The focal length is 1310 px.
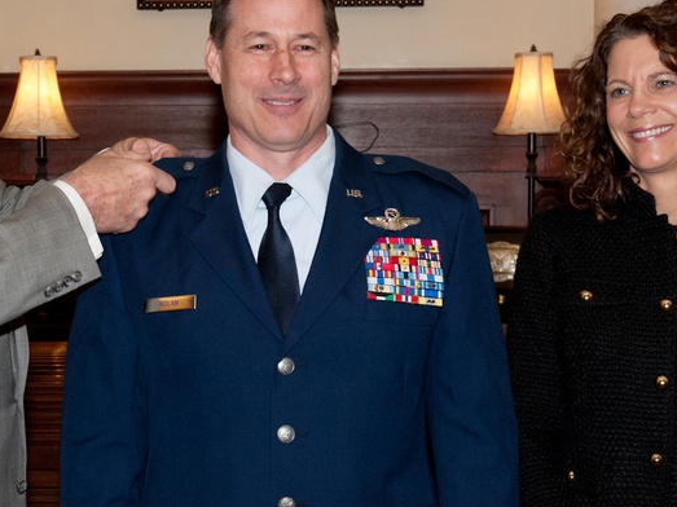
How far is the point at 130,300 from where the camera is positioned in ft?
7.26

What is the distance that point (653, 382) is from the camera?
7.47 ft

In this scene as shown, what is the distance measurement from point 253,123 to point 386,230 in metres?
0.29

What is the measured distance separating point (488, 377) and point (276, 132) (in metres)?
0.54

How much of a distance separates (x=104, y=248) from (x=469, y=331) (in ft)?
2.10

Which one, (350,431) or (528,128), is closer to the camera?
(350,431)

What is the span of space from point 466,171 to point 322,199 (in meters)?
3.84

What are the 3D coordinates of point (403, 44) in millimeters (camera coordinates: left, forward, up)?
(-303, 6186, 982)

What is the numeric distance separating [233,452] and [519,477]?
515 millimetres

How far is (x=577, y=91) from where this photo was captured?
8.32ft

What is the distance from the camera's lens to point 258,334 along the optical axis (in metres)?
2.13

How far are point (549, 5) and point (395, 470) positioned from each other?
4.45m

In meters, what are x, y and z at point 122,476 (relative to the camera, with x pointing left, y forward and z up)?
(0.36, 2.15, -0.37)

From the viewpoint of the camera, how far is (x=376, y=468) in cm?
213

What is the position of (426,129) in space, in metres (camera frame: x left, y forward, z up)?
(-0.40, 6.04, 0.57)

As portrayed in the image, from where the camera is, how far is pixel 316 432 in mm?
2107

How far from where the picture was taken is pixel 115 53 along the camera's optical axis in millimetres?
6162

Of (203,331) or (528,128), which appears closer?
(203,331)

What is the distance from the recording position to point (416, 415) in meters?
2.20

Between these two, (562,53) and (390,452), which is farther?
(562,53)

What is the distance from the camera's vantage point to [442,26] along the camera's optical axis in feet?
20.3
